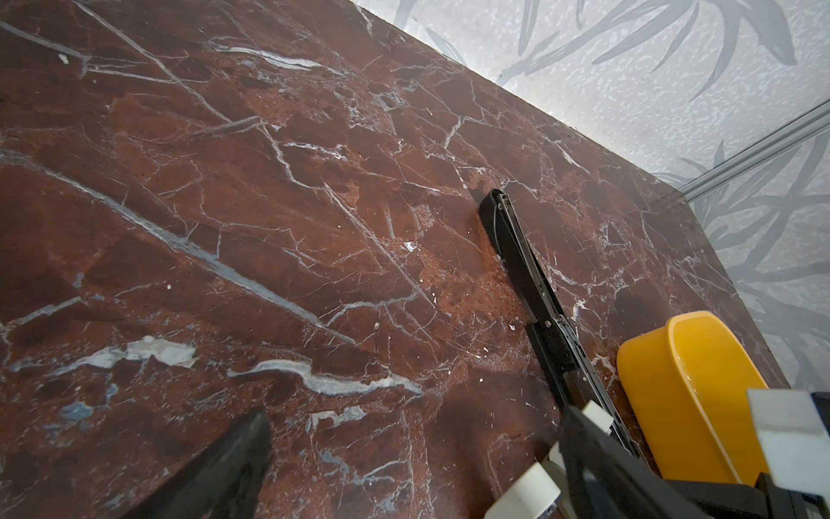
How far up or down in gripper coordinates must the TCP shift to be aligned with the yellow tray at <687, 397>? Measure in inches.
5.0 inches down
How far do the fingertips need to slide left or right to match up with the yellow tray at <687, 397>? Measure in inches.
9.5 inches to the right
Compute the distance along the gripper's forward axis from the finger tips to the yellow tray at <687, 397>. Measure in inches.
~4.4 inches
